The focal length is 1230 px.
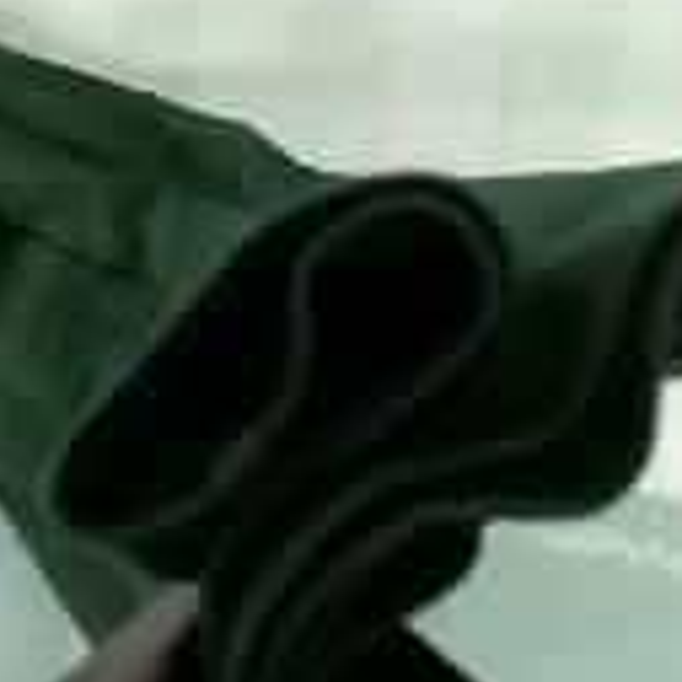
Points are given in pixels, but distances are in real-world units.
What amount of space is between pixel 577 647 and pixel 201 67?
24.5 cm

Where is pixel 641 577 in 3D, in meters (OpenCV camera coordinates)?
(0.093, 0.073, 0.389)

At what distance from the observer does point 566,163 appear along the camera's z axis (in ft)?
1.320

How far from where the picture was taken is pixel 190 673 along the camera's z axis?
14.1 cm

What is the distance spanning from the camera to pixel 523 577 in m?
0.405

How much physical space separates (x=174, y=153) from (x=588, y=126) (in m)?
0.148

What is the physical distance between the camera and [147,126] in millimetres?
455

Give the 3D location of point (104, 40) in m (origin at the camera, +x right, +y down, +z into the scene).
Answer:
(-0.093, -0.118, 0.478)

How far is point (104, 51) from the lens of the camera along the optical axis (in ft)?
1.567

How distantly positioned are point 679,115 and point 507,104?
5.5 centimetres

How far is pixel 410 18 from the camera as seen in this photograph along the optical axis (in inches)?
16.74

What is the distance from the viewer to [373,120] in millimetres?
431

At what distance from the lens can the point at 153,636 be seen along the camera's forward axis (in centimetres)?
15.0

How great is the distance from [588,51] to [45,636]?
0.295 metres

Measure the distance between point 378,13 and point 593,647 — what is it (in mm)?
223

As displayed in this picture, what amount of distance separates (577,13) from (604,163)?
0.050 metres

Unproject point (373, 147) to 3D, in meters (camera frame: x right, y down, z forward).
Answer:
(0.011, -0.067, 0.430)

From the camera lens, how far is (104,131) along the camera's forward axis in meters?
0.458
